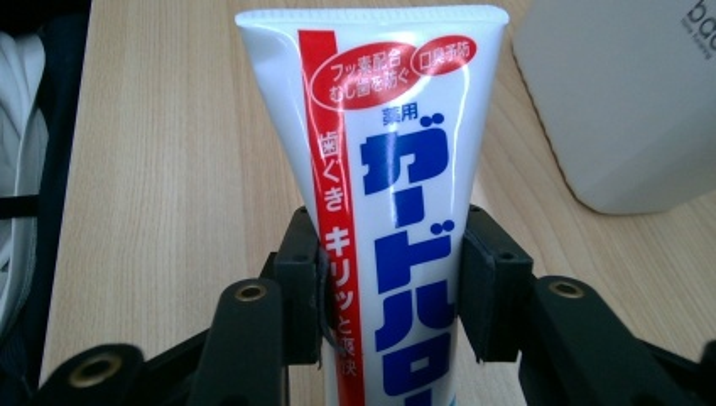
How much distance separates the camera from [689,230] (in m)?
0.20

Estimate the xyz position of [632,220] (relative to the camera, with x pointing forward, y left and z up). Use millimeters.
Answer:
(204, -154, -10)

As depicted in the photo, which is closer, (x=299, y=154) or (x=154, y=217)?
(x=299, y=154)

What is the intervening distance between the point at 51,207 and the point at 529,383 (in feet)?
0.76

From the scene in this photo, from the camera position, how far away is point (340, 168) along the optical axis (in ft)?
0.24

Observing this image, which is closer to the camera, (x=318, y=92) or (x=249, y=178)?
(x=318, y=92)

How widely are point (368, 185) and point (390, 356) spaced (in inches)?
1.62

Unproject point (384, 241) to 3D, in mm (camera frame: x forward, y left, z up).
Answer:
(77, -6, -8)

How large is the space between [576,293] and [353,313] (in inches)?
1.73

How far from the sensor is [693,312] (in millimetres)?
184

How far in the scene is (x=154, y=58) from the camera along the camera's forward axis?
0.22 m

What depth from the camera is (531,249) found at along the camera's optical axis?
19.1cm

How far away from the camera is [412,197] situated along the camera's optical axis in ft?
0.25

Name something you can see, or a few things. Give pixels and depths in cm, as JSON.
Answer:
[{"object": "white toothpaste tube", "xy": [392, 170], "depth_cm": 7.3}, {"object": "pale box", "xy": [623, 102], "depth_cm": 16.1}]

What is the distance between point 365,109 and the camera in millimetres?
69

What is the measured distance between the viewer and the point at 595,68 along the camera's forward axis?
17.6cm

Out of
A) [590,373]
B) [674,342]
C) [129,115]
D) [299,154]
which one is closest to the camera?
[590,373]

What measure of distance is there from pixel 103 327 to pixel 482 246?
0.531 ft
